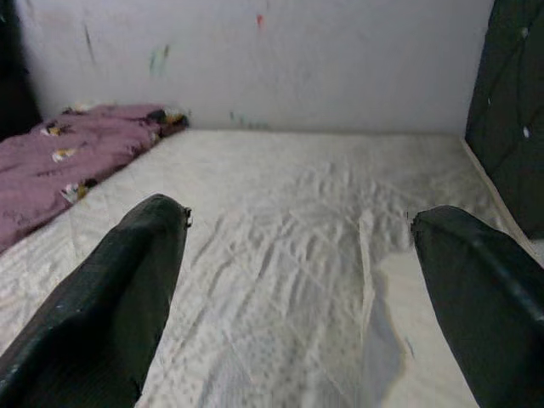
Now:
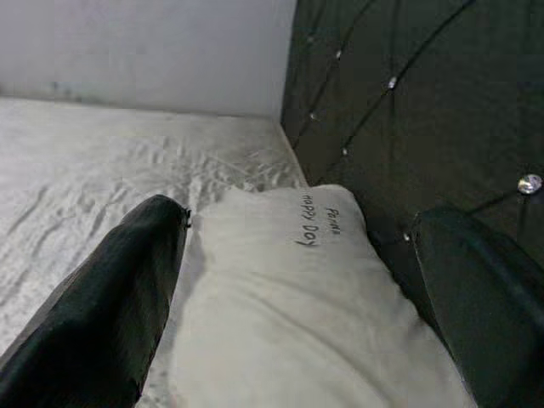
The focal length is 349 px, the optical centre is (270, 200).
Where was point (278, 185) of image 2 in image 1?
hidden
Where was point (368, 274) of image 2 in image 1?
out of view
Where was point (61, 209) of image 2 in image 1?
[234, 243]
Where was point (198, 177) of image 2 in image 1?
[369, 209]
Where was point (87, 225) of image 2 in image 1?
[257, 263]
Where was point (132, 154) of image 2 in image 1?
[298, 182]
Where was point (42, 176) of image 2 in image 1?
[218, 206]
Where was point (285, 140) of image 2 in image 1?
[475, 162]
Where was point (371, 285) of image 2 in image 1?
out of view
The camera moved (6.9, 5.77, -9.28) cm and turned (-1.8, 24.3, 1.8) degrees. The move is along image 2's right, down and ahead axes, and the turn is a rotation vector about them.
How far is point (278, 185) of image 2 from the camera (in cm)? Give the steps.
In image 1: hidden, so can't triangulate
Depth by eye ~ 95.6 cm
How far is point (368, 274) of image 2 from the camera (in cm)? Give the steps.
In image 1: out of view, so can't triangulate
Depth by eye ~ 43.9 cm
